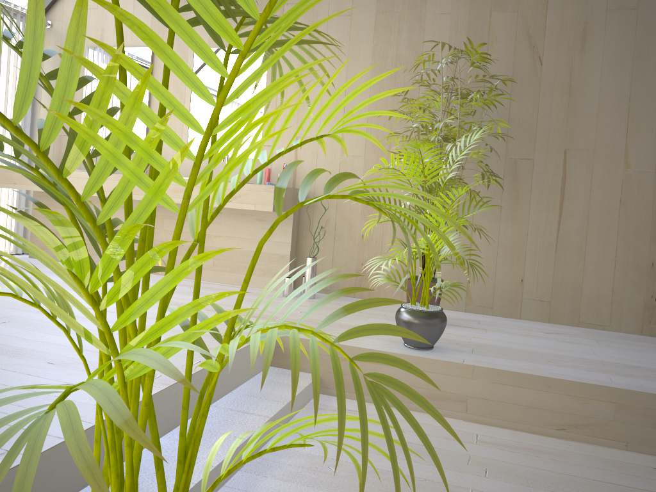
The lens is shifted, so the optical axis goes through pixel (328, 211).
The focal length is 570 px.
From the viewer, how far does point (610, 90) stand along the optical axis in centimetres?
368

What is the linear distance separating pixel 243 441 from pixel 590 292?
265 centimetres

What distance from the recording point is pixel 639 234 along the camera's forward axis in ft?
11.9

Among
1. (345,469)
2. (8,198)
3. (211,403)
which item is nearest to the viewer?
(345,469)

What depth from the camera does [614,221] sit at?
3.68 m

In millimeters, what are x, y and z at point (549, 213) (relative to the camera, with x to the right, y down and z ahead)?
(1481, 11, 3795)

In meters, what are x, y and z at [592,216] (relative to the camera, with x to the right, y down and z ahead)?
(1.73, 0.03, 3.72)

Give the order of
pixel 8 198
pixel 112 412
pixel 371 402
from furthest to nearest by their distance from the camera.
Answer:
pixel 8 198
pixel 371 402
pixel 112 412

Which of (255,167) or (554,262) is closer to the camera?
(554,262)

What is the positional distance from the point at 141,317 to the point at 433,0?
3.85 meters

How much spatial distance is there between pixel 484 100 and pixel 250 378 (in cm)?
203

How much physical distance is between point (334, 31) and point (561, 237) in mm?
2196

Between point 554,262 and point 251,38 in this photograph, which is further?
point 554,262

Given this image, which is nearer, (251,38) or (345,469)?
(251,38)

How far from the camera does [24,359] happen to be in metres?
2.21

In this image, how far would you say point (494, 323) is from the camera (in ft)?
11.9

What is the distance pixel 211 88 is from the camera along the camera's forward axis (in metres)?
4.55

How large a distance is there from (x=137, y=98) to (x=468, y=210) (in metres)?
2.57

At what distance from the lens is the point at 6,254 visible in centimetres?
55

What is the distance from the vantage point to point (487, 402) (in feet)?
8.56

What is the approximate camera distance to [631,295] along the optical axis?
12.0 feet

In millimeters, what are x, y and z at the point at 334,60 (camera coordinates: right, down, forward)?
(46, -1133, 4242)

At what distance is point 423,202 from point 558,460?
2.02 m
